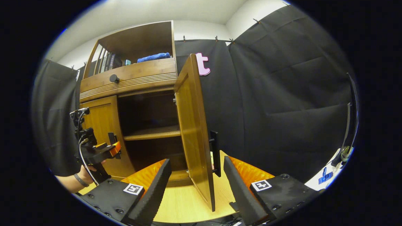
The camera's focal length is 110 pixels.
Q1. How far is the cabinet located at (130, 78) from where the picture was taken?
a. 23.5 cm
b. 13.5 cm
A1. a.

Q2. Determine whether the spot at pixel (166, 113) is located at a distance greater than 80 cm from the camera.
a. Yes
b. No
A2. b.

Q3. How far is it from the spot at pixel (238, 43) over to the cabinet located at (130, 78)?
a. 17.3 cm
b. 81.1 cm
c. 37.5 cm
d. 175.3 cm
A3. b.

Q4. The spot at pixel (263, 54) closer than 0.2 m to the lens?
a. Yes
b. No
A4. b.

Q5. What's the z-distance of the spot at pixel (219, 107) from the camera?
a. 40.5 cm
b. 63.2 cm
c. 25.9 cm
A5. b.

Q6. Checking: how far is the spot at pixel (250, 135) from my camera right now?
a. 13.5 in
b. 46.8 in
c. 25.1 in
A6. c.

